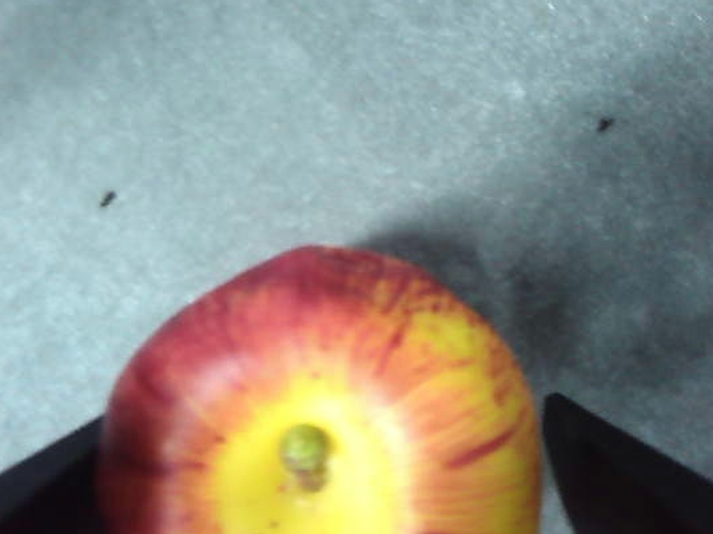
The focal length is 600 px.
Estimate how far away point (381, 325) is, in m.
0.082
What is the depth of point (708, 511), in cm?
7.8
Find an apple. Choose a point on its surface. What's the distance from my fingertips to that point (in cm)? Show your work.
Where the fingertips would meet: pixel (349, 415), depth ≈ 12.3 cm
Apple: pixel (323, 429), depth ≈ 8.2 cm
Ahead = object depth − fingertip depth = 8.2 − 12.3 = -4.1 cm
Right of the fingertips ≈ -0.4 cm
Down from the fingertips ≈ -0.8 cm
Total distance = √(ahead² + right² + down²) = √((-4.1)² + (-0.4)² + (-0.8)²) = 4.2 cm
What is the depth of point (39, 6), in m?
0.156
